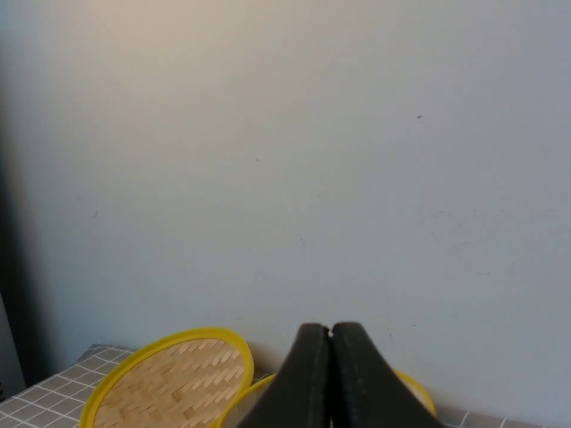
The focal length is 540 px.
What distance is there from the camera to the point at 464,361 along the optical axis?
0.709 meters

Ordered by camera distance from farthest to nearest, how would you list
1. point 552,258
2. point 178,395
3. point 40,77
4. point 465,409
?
1. point 40,77
2. point 178,395
3. point 465,409
4. point 552,258

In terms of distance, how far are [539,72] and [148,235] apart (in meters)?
0.719

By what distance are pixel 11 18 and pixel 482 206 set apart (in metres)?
0.980

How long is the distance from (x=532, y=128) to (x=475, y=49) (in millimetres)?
110

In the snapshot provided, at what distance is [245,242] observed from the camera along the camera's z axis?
886 millimetres

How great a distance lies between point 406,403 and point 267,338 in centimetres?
85.2

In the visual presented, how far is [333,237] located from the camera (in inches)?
30.87

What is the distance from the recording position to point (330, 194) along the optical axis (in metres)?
0.769

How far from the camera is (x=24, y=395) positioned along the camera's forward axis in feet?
3.224

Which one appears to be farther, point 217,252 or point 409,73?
point 217,252

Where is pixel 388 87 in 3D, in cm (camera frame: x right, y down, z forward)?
(13.0, -16.0, 67.9)

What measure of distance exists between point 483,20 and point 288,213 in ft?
1.242

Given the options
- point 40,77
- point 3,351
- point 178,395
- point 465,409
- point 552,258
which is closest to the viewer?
point 552,258

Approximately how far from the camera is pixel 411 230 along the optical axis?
0.707 m

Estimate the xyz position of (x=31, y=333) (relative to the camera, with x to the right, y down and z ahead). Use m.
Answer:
(-0.628, 0.298, 1.375)

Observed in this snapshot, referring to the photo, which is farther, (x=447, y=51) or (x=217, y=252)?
(x=217, y=252)

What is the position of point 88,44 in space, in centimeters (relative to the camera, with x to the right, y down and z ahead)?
(-34.9, -30.2, 99.0)

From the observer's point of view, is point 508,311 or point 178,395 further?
point 178,395

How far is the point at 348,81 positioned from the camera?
0.709m

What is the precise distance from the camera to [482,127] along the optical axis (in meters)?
0.624

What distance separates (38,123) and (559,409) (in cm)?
105.9

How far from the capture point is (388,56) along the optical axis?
66.9cm
